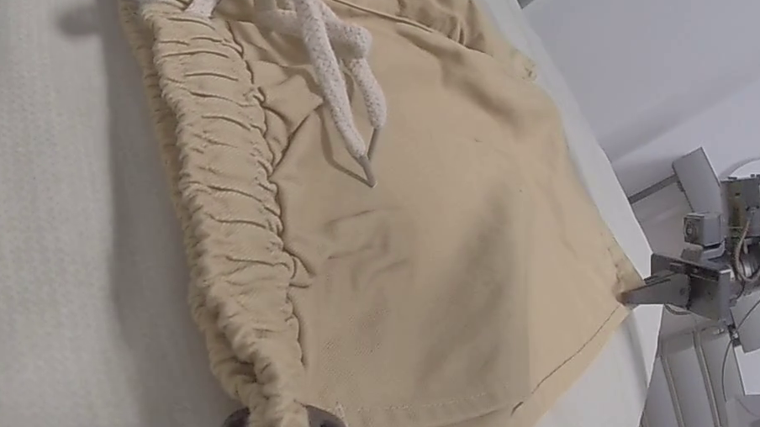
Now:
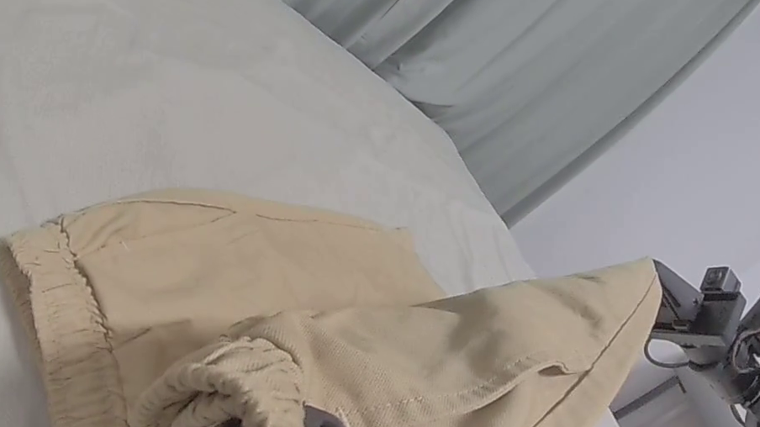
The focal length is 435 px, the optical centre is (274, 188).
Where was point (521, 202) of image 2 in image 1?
out of view
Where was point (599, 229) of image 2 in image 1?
[608, 18]
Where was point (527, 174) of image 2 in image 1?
out of view
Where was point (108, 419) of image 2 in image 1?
out of view
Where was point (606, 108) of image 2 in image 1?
out of view
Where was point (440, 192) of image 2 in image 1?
out of view
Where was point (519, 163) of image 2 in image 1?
out of view
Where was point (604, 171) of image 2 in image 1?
out of view
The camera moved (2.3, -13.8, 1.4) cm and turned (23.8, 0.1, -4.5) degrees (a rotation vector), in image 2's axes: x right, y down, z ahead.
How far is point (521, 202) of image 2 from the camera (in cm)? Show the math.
Same point in image 1: out of view, so can't triangulate
Depth ≈ 198.1 cm
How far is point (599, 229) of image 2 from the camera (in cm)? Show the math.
Same point in image 1: (608, 18)
Lens distortion: too large to triangulate
Depth ≈ 177.7 cm
